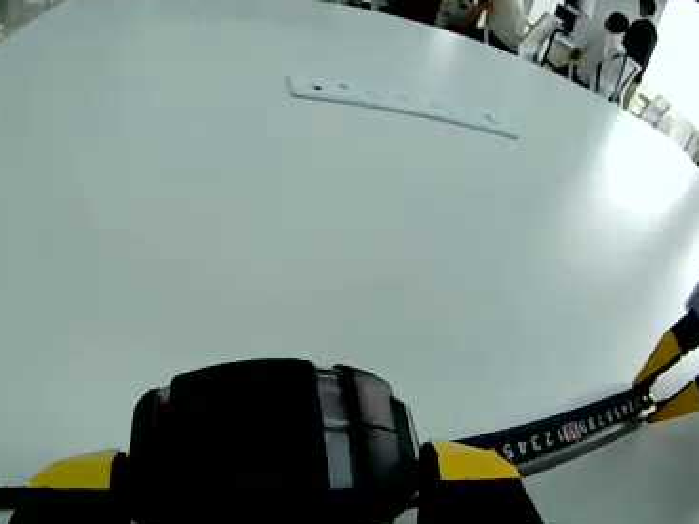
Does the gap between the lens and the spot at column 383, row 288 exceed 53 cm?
nope
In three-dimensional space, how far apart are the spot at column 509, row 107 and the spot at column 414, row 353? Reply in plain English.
They're about 40.4 cm apart.
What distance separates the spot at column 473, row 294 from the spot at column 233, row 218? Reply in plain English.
The distance is about 14.6 cm.
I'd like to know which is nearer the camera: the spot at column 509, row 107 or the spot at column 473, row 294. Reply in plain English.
That would be the spot at column 473, row 294.
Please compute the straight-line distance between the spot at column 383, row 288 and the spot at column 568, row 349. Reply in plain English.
They're about 12.4 cm apart.
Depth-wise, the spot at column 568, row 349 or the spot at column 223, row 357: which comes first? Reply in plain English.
The spot at column 223, row 357, by the look of it.
